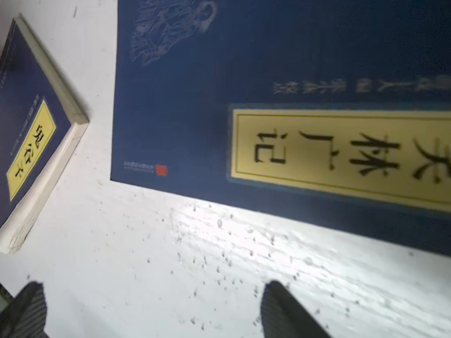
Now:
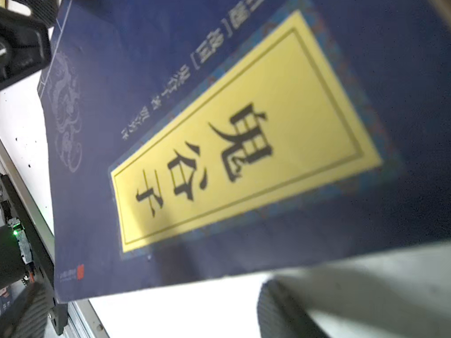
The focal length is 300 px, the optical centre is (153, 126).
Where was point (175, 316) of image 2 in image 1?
[90, 266]
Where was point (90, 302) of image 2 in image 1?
hidden
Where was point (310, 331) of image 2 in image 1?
on the gripper
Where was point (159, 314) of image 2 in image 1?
[82, 274]
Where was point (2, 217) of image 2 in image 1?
out of view
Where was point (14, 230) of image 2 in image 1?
out of view
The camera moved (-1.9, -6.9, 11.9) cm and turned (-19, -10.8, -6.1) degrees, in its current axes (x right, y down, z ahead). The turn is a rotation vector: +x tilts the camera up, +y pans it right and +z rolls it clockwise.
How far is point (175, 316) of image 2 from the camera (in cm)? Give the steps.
Same point in image 1: (90, 266)
Lens distortion: small, but non-square pixels can throw off triangulation
Depth by eye ≈ 14.4 cm
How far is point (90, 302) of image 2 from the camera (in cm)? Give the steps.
Same point in image 1: hidden, so can't triangulate
Depth by eye ≈ 24.2 cm
